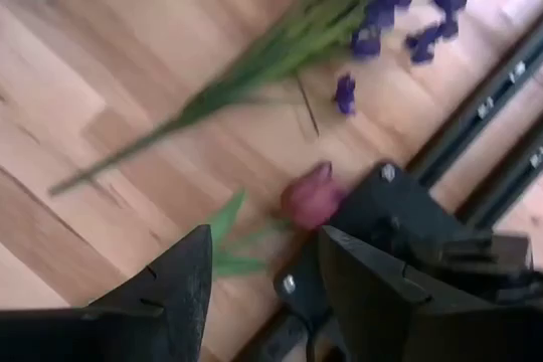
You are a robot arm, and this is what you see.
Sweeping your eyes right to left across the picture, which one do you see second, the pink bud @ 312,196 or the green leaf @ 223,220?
the green leaf
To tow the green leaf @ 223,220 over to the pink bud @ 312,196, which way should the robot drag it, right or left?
right
